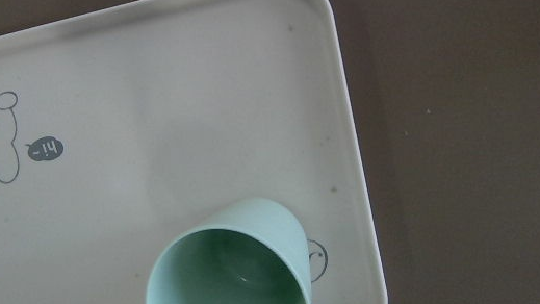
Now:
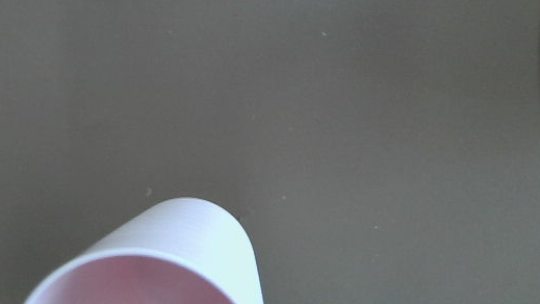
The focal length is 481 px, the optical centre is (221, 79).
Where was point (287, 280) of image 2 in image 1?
out of view
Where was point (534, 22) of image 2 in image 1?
out of view
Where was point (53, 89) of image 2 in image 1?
out of view
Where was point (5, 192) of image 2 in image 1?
out of view
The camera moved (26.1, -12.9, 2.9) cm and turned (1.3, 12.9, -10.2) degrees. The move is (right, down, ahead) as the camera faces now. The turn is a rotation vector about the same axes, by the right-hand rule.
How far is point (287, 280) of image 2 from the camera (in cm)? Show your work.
In image 1: out of view, so can't triangulate
Depth ≈ 24.2 cm
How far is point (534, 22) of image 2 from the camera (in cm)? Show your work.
In image 1: out of view, so can't triangulate
Depth ≈ 23.7 cm
